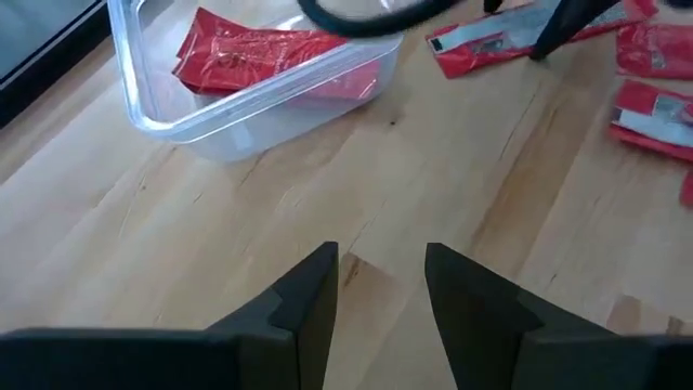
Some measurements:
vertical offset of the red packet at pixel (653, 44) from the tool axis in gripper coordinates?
7.3 cm up
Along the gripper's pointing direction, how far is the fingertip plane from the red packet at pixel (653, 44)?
about 16.4 cm
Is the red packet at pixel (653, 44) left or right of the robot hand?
right
